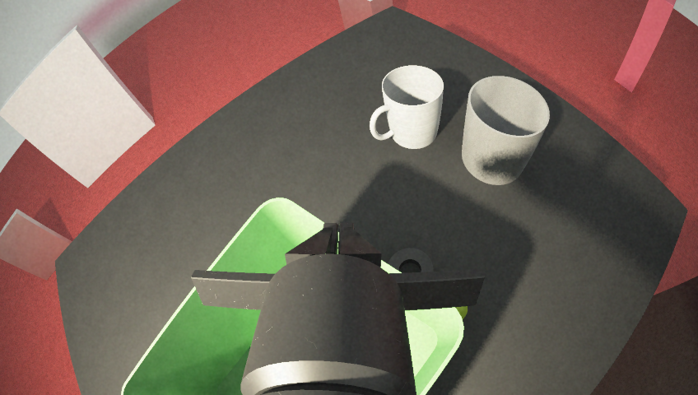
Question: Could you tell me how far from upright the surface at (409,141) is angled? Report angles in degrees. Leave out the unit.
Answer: 5

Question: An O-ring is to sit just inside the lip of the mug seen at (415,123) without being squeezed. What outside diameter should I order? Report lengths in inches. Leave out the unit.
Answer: 3.8

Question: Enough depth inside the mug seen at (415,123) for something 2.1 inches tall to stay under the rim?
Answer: Yes

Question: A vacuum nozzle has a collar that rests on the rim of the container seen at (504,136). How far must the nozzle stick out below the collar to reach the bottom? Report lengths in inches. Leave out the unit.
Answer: 4.9

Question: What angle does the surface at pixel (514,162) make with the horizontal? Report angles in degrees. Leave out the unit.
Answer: 88

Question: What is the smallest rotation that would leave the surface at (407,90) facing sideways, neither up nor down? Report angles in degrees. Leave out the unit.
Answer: 3

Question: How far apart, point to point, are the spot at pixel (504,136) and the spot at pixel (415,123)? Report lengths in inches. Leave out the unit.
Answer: 5.9

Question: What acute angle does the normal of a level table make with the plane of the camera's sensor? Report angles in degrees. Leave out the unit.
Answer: 60

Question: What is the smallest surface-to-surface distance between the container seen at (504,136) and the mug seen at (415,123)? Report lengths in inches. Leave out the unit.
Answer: 1.7

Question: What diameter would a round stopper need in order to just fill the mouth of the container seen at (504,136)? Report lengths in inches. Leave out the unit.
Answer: 4.7

